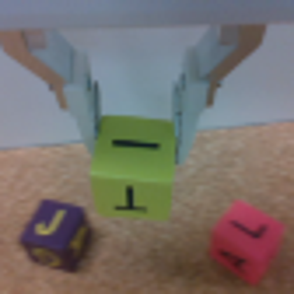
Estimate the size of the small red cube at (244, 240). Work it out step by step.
True size ≈ 4.0 cm
Edges: (228, 265), (261, 216)
Apparent size = √((261 - 228)² + (265 - 216)²) = 59 px
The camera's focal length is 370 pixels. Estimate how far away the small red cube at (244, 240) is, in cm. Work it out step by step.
Depth = focal length · true size / apparent size = 370 · 4.0 / 59 = 25.1 cm
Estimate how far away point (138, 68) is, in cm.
31.1
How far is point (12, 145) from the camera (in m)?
0.36
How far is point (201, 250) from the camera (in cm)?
27.3
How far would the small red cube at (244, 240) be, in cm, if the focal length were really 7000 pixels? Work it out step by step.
Depth = focal length · true size / apparent size = 7000 · 4.0 / 59 = 474.6 cm
